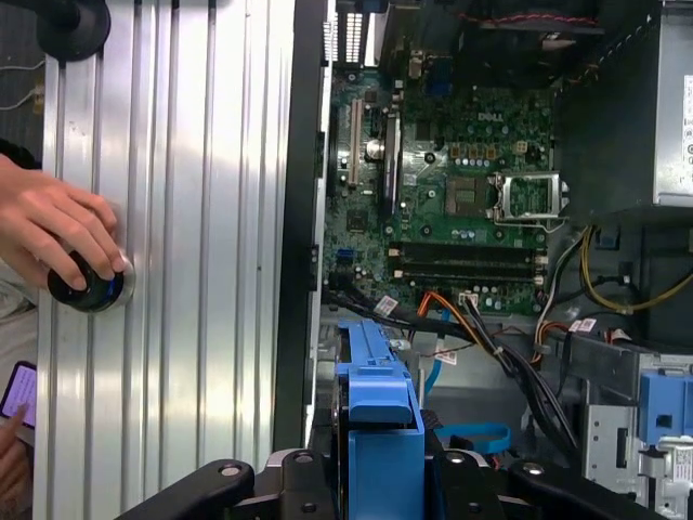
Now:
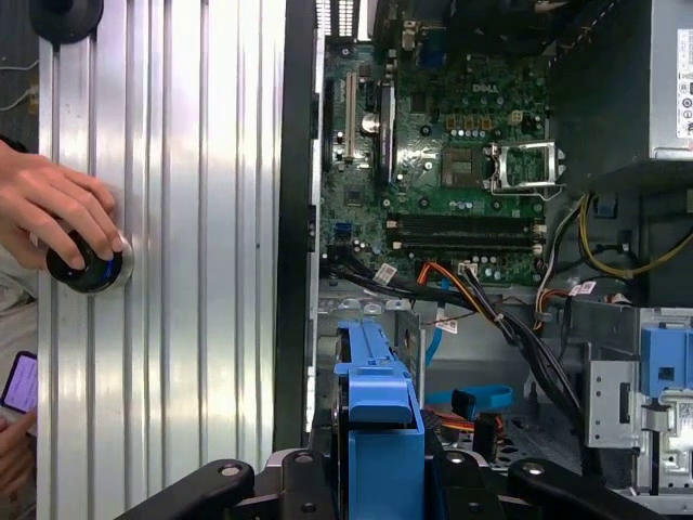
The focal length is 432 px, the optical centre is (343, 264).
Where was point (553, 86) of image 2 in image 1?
[559, 116]
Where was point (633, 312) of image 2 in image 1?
[633, 356]
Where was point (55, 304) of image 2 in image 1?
[55, 323]
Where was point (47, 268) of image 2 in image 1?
[48, 288]
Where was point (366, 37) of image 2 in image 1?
[373, 63]
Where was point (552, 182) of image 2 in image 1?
[555, 214]
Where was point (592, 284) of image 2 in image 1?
[593, 321]
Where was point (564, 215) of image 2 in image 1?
[567, 245]
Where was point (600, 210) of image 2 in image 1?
[602, 241]
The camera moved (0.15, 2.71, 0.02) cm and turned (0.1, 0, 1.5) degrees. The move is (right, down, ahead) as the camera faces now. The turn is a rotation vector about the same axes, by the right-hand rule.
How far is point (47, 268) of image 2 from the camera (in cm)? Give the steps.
In image 1: (48, 288)
Lens distortion: small
Corrected for the turn = (48, 288) rotated by (-0.1, 0, -1.5) degrees = (49, 296)
Disparity in y = 296 - 268 = 28 px
Pixels from centre = 296 - 264 = 32 px
Depth = (focal length * move down - pixels from centre * move ahead) / disparity = (432 * 2.71 - 32 * 0.02) / 28 = (1170.72 - 0.64) / 28 = 1170.08 / 28 = 41.8 cm
